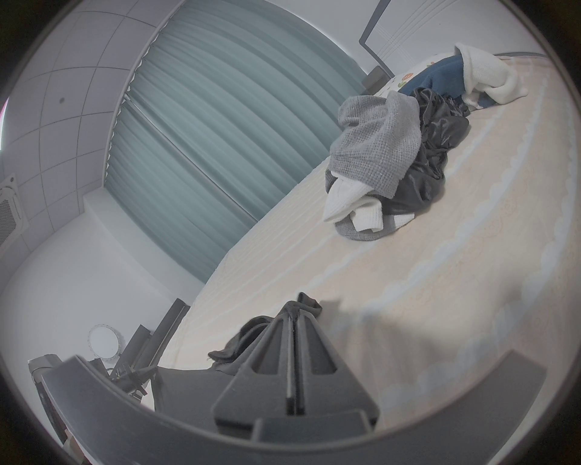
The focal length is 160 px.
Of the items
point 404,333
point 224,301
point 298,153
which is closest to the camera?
point 404,333

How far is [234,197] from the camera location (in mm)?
1548

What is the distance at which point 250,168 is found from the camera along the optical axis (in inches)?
54.68

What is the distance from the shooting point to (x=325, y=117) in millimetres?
1114

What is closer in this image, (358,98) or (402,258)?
(402,258)

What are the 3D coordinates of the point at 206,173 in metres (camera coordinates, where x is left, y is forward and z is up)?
(0.862, 1.446, 0.605)

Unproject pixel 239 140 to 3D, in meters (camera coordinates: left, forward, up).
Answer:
(0.463, 1.268, 0.834)

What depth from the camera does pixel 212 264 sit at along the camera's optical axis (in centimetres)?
210.7

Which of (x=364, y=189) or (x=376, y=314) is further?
(x=364, y=189)

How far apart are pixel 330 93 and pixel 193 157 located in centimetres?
142.9

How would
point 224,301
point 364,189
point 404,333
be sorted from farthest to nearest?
point 224,301 > point 364,189 > point 404,333

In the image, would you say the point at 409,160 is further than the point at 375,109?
No

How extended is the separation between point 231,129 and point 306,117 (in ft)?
2.24

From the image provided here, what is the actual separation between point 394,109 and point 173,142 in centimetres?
196.6

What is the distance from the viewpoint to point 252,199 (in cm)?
153.8

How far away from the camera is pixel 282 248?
1.385 ft

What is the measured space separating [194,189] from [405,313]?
1930 mm

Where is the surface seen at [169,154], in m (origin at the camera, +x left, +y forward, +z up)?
(1.334, 1.355, 0.854)

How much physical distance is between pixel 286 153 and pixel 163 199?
5.352ft

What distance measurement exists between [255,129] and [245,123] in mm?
109

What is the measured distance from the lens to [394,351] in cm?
8.4

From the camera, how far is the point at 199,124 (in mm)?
1200

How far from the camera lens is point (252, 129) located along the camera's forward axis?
3.979 ft
